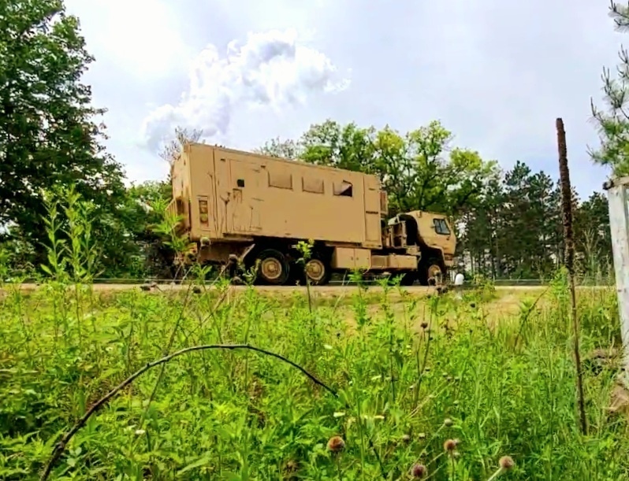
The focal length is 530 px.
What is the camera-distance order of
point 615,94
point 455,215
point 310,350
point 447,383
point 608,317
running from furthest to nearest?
point 455,215
point 615,94
point 608,317
point 310,350
point 447,383

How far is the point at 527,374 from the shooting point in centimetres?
228

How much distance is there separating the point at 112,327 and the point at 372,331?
42.0 inches

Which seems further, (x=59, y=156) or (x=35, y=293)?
(x=59, y=156)

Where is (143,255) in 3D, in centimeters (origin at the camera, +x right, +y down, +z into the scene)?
(-605, 53, 1894)

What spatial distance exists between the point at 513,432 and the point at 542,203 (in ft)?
165

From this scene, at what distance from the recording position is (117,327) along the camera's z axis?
1.84m

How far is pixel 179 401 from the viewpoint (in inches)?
63.6

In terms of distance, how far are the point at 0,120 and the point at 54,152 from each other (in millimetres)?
2042

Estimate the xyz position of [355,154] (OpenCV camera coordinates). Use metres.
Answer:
(2.74, -5.70, 35.41)

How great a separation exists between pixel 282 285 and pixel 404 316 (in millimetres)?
9346

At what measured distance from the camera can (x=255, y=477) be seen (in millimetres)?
1333

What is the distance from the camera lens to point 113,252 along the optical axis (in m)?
17.0

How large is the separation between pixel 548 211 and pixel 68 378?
50410 millimetres

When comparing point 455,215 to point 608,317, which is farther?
point 455,215

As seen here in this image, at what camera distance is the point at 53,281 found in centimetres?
211

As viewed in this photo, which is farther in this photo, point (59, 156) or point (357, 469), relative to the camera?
point (59, 156)

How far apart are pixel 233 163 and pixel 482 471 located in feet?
36.8

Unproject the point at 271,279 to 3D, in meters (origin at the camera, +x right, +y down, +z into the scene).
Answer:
(-0.99, 0.89, 12.34)

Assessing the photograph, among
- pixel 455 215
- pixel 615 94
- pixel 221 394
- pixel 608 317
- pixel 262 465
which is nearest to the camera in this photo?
pixel 262 465

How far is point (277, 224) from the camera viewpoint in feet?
41.9

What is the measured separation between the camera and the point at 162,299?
102 inches

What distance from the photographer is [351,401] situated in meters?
1.51
